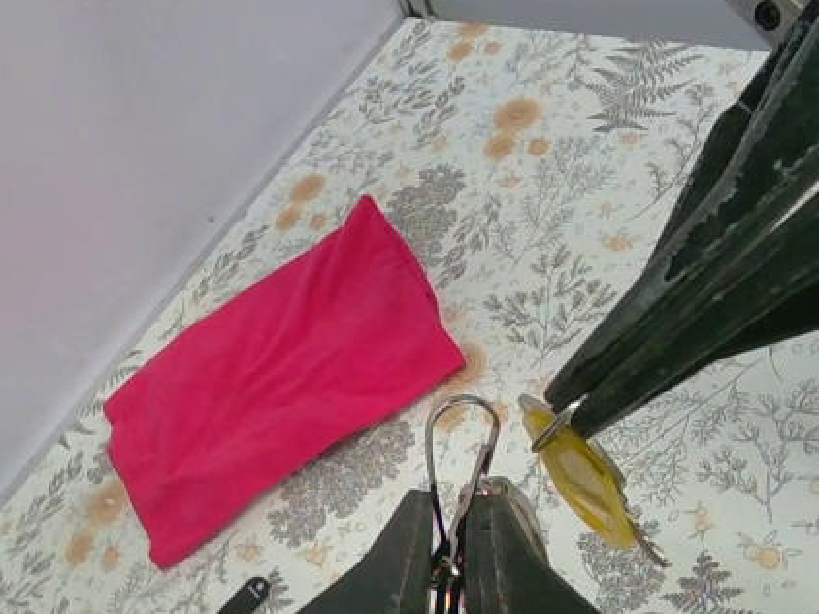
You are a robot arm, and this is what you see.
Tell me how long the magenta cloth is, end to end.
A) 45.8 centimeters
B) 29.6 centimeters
B) 29.6 centimeters
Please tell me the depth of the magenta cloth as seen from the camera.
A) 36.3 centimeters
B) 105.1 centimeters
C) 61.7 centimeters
C) 61.7 centimeters
